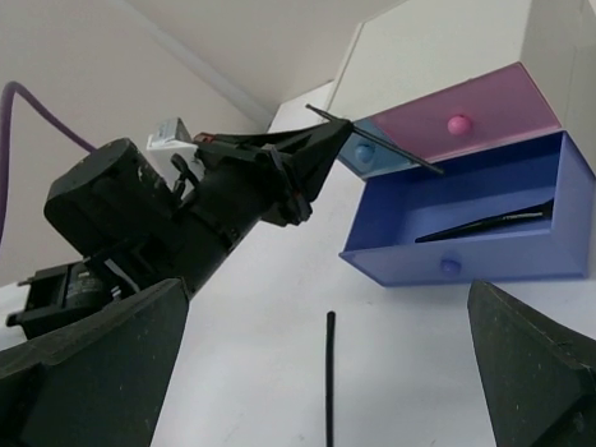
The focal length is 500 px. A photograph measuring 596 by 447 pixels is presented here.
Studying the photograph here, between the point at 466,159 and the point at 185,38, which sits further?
the point at 185,38

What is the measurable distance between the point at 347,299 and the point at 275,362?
126 mm

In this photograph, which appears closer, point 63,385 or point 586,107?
point 63,385

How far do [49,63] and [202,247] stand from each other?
2.145 ft

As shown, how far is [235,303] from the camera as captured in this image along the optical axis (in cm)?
76.7

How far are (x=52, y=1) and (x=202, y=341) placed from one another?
0.62 m

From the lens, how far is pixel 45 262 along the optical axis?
815 mm

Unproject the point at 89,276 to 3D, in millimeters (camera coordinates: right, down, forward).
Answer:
(-143, 37, 360)

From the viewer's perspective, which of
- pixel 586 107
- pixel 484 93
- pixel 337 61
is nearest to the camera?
pixel 484 93

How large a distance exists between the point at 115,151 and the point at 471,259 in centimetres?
29.6

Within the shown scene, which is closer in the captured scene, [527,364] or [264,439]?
[527,364]

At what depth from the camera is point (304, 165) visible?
402 millimetres

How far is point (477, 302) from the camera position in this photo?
0.13m

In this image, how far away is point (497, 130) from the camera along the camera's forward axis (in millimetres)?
411

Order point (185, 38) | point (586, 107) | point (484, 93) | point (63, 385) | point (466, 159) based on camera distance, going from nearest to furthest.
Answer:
point (63, 385) → point (484, 93) → point (586, 107) → point (466, 159) → point (185, 38)

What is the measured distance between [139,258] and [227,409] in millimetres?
366

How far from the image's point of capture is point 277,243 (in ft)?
2.53

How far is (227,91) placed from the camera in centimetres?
105.6

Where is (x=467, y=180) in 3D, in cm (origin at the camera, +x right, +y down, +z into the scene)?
(18.7, -4.7, 53.7)

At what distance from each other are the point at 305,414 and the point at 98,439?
0.47 m

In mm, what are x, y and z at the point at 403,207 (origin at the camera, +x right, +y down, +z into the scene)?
(125, -19, 583)

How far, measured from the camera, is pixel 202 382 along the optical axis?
2.369 feet

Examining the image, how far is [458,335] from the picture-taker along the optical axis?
0.45 metres
